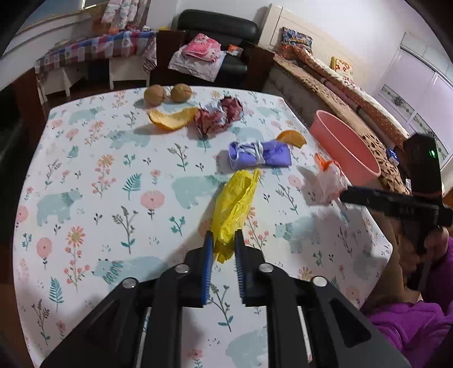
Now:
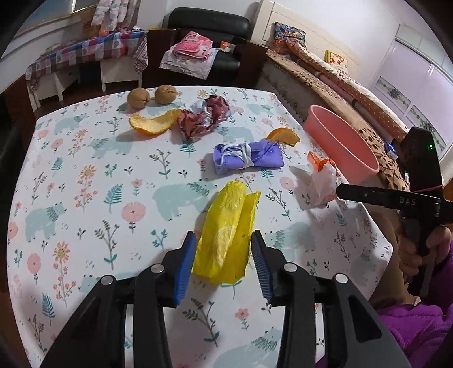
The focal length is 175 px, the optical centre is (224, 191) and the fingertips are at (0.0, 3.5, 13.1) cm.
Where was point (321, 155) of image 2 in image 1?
[326, 157]
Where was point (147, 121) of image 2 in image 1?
[164, 117]
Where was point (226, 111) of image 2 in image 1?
[240, 112]
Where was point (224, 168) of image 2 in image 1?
[239, 163]
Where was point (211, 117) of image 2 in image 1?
[226, 117]
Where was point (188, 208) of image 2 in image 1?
[205, 198]
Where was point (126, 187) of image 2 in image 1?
[145, 176]
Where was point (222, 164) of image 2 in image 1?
[237, 159]
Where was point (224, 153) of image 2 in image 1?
[238, 149]
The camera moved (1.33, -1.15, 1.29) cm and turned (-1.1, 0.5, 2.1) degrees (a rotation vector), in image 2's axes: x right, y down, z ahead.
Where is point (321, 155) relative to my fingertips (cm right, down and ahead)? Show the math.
In image 1: (326, 157)
Lens distortion: too large to triangulate
Depth by eye ≈ 27.5 cm
Right of the camera ≈ 17.2 cm
Down from the camera ≈ -6.5 cm
From the fingertips = (right, down, depth) - fingertips = (17.2, -6.5, 27.5) - (0.0, 3.5, 13.1) = (17.2, -10.0, 14.4) cm
Between the fingers? no
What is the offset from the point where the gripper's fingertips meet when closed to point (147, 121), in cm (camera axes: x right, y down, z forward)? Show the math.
In image 1: (164, 117)
Lens distortion: too large to triangulate
Depth by eye ≈ 19.7 cm
Right of the camera ≈ -10.1 cm
Down from the camera ≈ -9.1 cm
From the fingertips = (right, down, depth) - fingertips = (-10.1, -9.1, 19.7) - (0.0, 3.5, 13.1) = (-10.1, -12.6, 6.6) cm
Between the fingers? no
